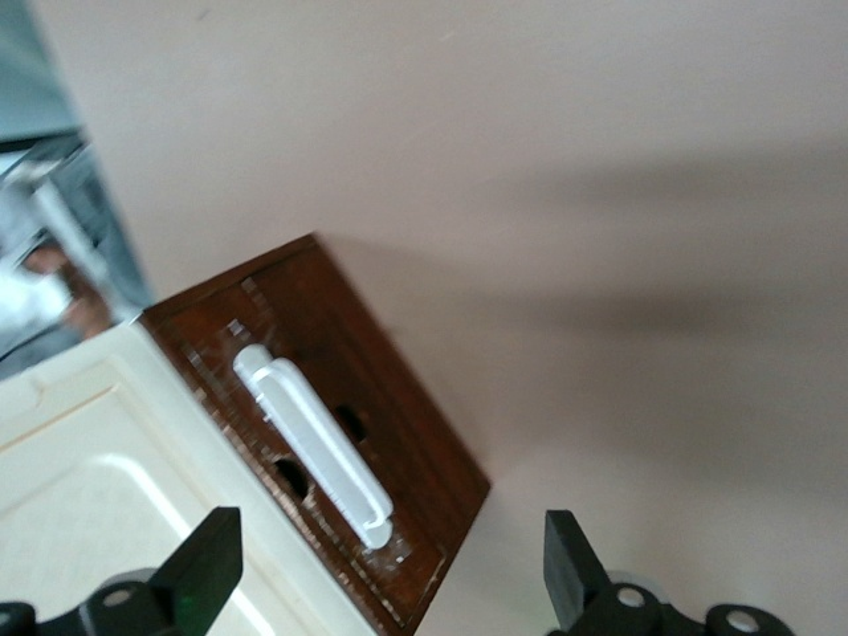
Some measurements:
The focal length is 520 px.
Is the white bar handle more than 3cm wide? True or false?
True.
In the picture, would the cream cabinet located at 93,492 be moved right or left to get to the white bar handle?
Right.
